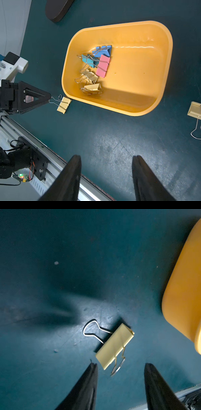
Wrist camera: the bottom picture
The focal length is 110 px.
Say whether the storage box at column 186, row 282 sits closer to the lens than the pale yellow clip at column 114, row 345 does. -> yes
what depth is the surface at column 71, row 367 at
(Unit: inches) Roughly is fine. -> 6 inches
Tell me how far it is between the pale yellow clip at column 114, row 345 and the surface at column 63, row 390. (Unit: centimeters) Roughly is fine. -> 8 centimeters
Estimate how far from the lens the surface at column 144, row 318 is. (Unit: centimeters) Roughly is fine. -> 15 centimeters
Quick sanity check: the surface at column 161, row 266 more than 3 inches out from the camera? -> yes
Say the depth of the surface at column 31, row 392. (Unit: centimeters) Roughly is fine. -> 14 centimeters
